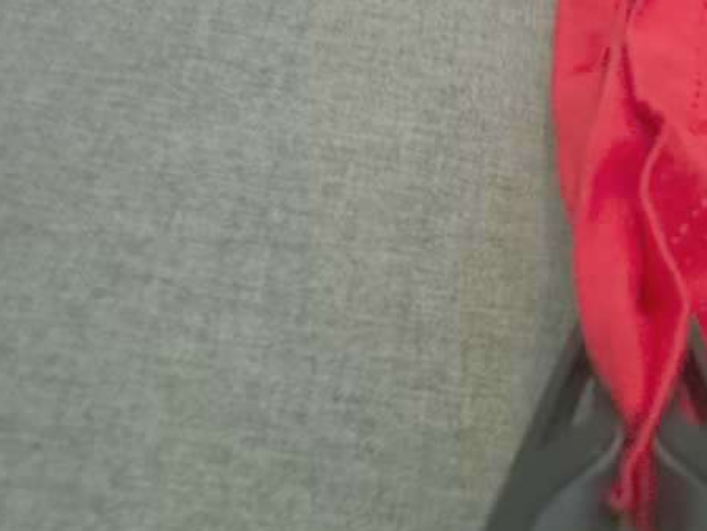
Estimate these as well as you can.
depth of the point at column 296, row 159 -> ~13.5 centimeters
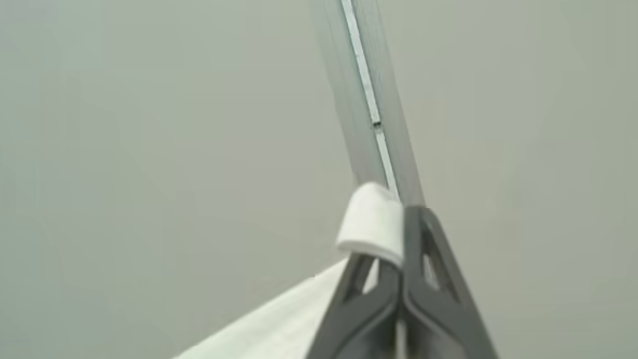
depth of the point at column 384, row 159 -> ~62.7 centimeters
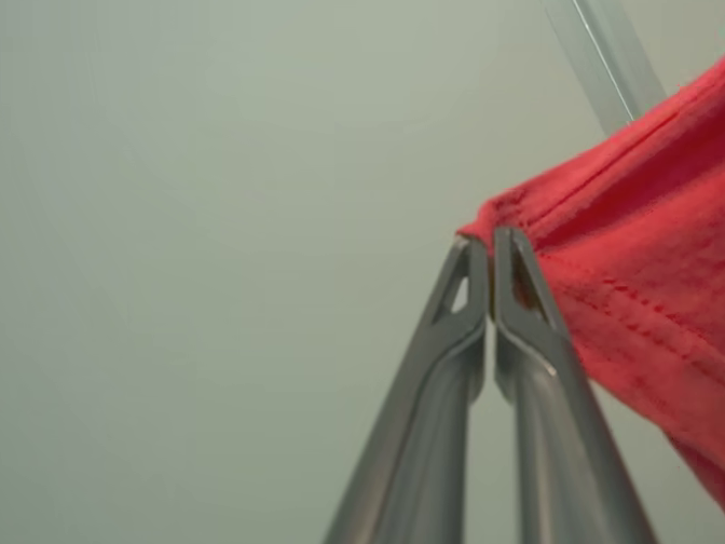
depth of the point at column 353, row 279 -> ~50.2 centimeters
